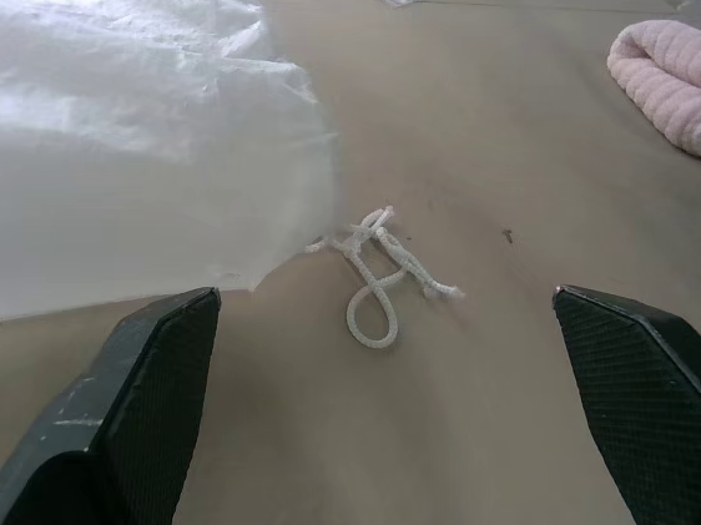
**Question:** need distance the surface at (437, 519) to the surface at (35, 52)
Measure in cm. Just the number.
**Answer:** 14.8

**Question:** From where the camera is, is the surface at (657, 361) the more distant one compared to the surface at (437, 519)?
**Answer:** No

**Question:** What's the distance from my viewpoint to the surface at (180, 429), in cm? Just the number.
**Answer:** 7.5

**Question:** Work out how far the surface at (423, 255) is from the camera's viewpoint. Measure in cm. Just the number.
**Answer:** 19.3

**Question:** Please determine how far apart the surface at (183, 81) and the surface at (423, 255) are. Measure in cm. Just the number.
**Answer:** 11.3

